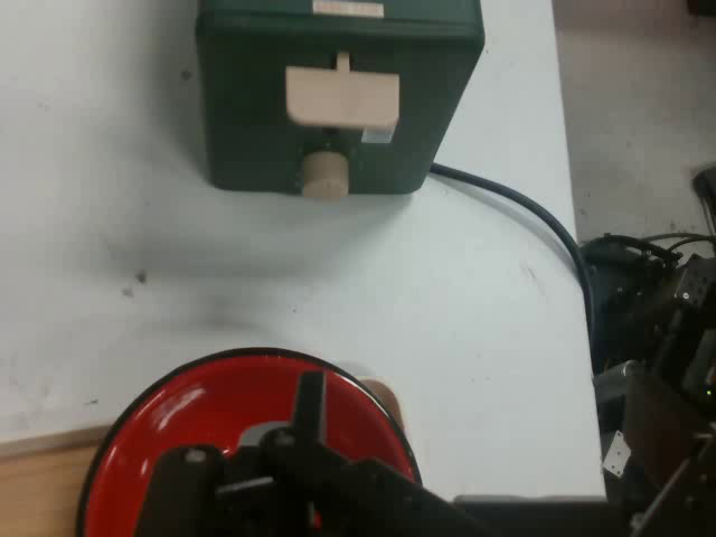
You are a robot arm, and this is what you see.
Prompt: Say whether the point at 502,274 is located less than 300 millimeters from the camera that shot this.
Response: no

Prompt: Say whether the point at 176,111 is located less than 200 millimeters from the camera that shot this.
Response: no

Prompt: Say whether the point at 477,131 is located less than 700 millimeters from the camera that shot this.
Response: yes

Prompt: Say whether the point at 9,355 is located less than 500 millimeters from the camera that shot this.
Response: yes

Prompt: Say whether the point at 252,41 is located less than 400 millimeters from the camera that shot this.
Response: yes

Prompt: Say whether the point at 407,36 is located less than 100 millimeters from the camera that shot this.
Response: no

